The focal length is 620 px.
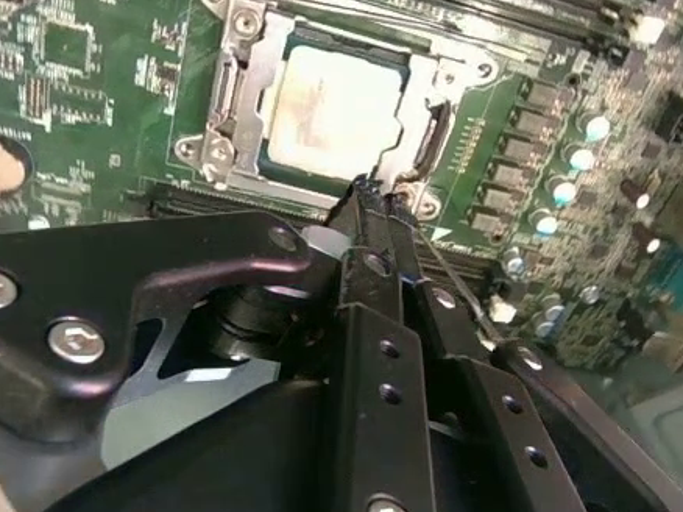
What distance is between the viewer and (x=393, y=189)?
0.230 meters

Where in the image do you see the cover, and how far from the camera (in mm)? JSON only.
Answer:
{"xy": [233, 86], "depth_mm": 208}

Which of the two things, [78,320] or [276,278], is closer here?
[78,320]

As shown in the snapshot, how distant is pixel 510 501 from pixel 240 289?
0.053 m

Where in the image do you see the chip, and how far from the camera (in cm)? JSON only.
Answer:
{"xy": [331, 111], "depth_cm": 21.1}

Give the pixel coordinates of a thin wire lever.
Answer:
[465, 294]

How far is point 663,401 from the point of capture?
0.761 feet

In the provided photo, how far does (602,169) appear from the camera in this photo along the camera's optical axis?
9.24 inches

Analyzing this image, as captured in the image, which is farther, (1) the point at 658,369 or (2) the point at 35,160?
(1) the point at 658,369

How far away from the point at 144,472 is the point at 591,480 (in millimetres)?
72

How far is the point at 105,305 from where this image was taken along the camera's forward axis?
7.6cm

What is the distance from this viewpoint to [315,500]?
6.7 centimetres

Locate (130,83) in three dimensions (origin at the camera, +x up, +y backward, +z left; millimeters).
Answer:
(60, -212, 73)

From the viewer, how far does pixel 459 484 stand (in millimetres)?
82

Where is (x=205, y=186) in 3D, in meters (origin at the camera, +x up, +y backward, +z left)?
(0.026, -0.234, 0.052)

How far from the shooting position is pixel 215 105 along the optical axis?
0.211 m

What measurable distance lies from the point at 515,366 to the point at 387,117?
12.2 cm

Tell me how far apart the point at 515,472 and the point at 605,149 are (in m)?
0.183

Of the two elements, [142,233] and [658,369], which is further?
[658,369]

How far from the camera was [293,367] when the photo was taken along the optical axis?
0.108m
